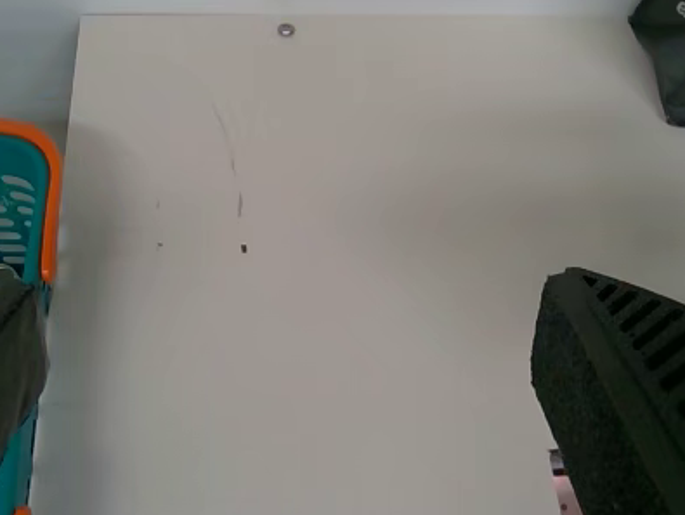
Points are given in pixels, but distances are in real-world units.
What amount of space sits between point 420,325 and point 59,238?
25.2cm

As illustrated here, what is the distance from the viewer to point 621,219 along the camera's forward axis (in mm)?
513

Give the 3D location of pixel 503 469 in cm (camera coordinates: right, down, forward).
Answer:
(9.9, 13.0, 42.3)

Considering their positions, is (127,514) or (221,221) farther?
(221,221)

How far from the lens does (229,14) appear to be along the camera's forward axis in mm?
562

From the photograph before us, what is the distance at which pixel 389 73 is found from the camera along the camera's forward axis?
0.55 meters

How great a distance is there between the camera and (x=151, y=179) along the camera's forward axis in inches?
19.12

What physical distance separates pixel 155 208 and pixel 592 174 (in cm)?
33.4

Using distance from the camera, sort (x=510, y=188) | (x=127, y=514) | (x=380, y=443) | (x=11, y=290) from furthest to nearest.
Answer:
(x=510, y=188) → (x=380, y=443) → (x=127, y=514) → (x=11, y=290)

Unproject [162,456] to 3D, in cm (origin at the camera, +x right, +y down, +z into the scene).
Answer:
(-10.7, 11.8, 40.5)

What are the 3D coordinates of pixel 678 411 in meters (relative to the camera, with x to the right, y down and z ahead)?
(0.040, 0.019, 0.082)

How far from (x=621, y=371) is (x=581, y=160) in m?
0.48

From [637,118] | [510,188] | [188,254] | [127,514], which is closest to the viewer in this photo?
[127,514]

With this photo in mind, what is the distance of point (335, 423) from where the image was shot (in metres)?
0.42

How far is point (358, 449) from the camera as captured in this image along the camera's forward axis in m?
0.42

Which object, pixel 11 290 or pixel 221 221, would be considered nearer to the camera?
pixel 11 290

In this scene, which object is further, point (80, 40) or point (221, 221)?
point (80, 40)

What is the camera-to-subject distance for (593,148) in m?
0.54

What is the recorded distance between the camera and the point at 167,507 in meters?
0.39

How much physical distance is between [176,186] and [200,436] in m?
0.18

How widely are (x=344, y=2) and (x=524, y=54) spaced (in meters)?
0.16

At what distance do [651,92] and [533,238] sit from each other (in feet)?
0.63

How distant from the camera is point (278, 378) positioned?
1.420 feet
